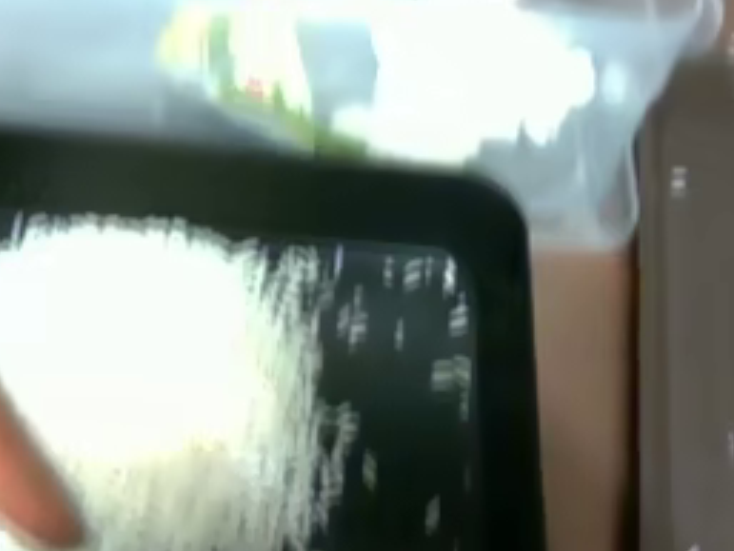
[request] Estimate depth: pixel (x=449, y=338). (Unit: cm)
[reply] It's roughly 31.9 cm from the lens.
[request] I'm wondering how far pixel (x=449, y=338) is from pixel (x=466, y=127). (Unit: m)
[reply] About 0.072 m.
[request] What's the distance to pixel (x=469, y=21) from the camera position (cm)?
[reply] Somewhere near 27.2 cm.
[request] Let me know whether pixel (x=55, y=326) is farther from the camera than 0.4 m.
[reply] no
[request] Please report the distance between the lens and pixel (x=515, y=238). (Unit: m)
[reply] Depth: 0.307 m.
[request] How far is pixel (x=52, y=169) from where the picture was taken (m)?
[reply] Maybe 0.324 m.
